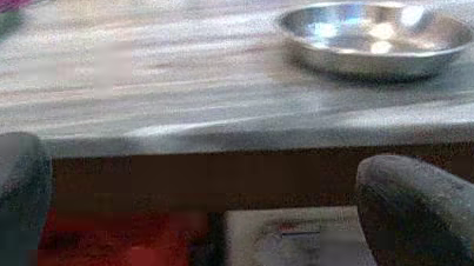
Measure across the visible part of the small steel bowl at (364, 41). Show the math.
Real span ≈ 13.9 cm
Endpoints: (289, 41), (473, 41)
Span in the image = 473 − 289 = 184 px
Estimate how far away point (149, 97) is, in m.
0.364
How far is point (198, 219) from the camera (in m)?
0.989
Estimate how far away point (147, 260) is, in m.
0.594
